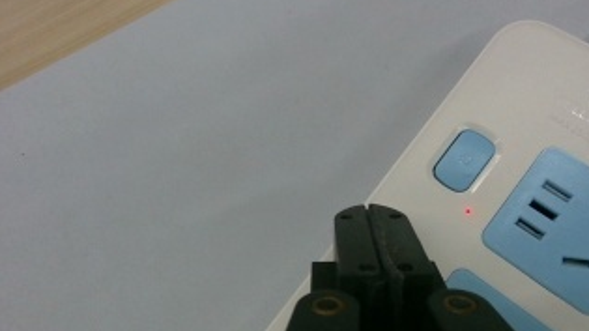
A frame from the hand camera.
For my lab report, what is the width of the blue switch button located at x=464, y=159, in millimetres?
11 millimetres

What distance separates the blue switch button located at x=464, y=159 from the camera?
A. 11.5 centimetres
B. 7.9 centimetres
A.

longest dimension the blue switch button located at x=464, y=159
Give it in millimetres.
18 millimetres

